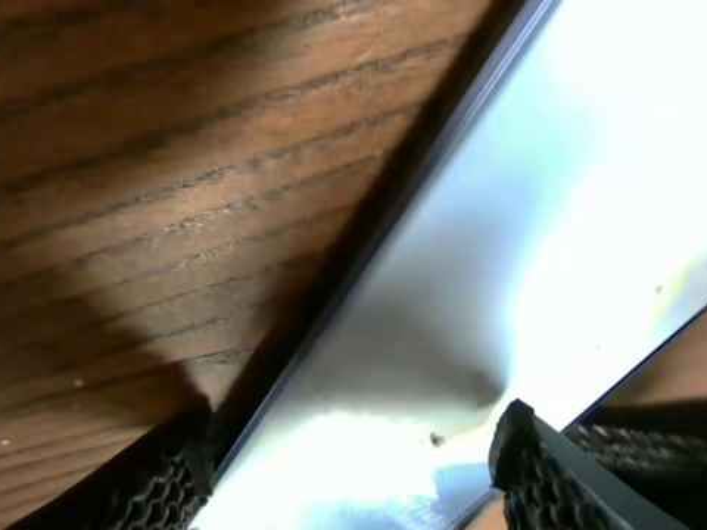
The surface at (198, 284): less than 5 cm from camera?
no
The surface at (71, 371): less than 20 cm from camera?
yes
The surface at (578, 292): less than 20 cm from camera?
yes
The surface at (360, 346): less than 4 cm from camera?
no
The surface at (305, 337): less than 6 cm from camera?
no
